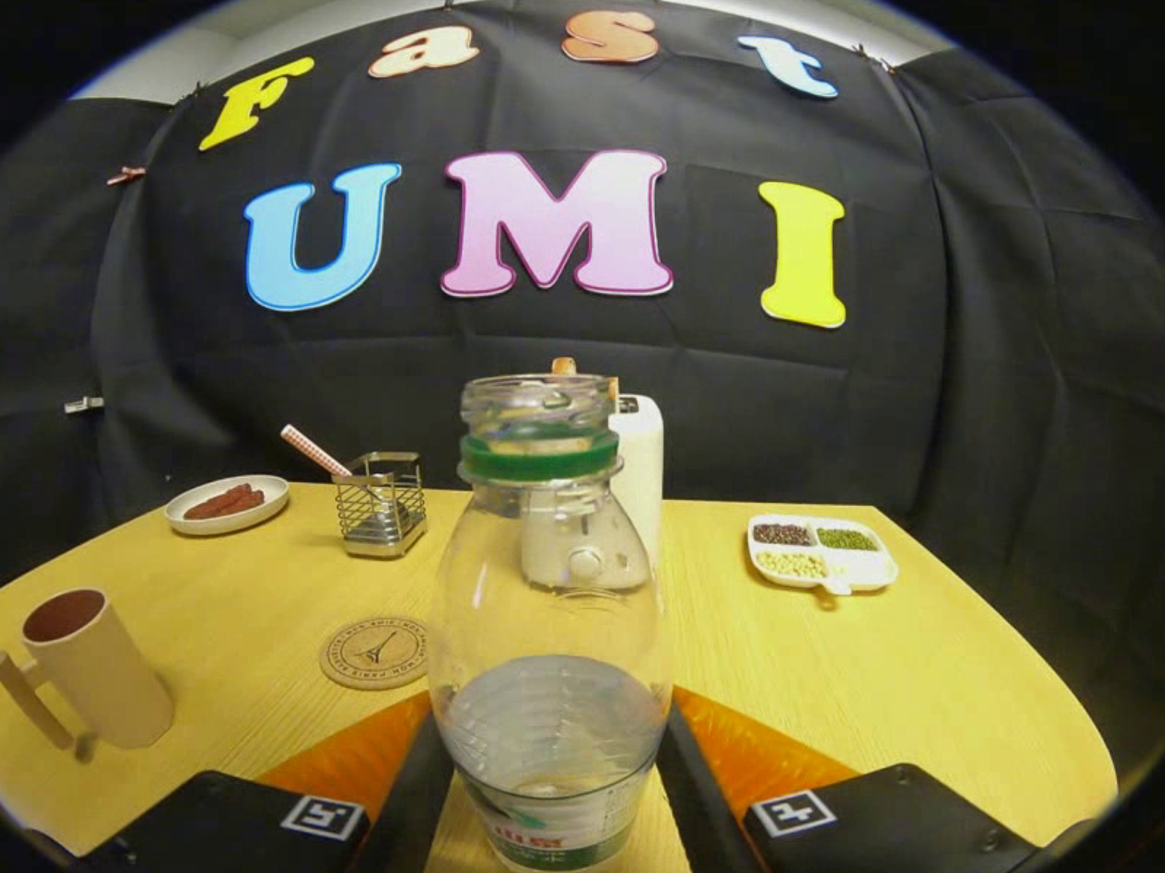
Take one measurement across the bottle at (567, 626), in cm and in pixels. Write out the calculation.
Real size ≈ 5.0 cm
Opposite edges: (433, 626), (658, 626)
Size in the image = 658 − 433 = 225 px
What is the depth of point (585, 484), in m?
0.09
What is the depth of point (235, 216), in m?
0.62
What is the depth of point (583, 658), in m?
0.09
